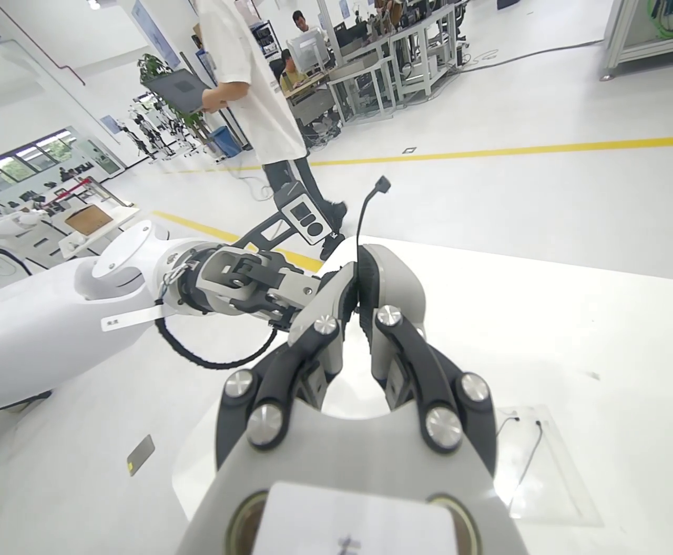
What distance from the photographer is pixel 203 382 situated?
1395 mm

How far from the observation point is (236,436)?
58 millimetres

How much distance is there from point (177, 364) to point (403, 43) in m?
4.340

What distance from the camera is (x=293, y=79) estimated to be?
145.53 inches

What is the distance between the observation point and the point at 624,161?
4.595ft

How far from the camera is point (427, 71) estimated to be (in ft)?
10.223

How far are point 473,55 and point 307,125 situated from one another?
9.480 feet

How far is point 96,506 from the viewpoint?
3.625 ft

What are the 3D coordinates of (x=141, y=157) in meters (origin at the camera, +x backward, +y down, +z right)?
(-5.725, -2.502, -5.259)

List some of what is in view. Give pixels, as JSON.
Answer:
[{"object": "clear tray", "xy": [568, 473]}, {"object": "thin black zip tie", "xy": [382, 184]}]

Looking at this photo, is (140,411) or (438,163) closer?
(140,411)

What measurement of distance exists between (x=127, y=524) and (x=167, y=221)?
11.481 ft

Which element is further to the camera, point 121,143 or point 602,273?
point 121,143

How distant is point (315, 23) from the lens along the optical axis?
3.679 m

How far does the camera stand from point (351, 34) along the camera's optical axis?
3666 mm

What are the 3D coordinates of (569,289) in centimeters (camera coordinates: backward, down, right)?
(-37.2, 4.8, 33.9)

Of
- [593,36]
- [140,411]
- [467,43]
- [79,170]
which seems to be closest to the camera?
[140,411]

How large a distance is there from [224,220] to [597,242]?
3.303 metres
